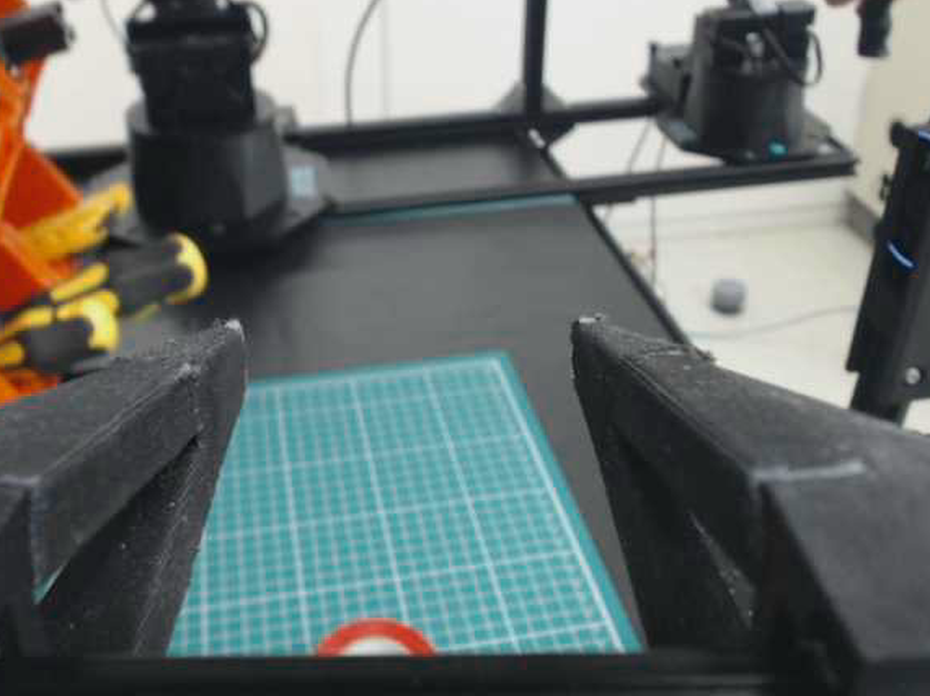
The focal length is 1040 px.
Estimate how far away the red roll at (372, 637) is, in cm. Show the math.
Real span ≈ 4.7 cm
Endpoints: (325, 637), (426, 637)
Span in the image = 426 - 325 = 101 px
Distance = focal length × real span / span in the image = 1040 × 4.7 / 101 = 48.4 cm
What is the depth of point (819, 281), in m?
2.080
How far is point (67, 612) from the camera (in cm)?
12.3
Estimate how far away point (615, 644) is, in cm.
50.3
